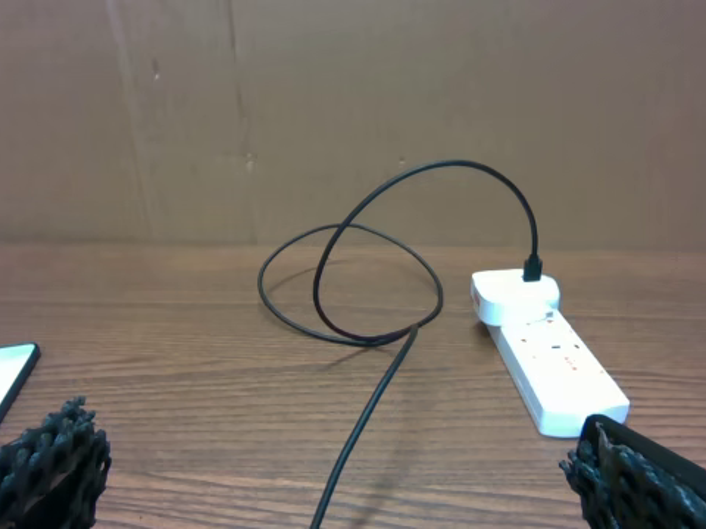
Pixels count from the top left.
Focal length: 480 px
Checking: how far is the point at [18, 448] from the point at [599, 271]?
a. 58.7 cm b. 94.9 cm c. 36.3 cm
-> a
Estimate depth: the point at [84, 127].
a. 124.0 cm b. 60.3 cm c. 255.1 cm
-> b
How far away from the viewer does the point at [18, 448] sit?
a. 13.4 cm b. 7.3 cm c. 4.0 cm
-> b
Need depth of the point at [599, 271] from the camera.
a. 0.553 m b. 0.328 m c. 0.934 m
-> a
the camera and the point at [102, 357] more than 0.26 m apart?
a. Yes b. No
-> a
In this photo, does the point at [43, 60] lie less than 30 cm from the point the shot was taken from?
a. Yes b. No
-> b
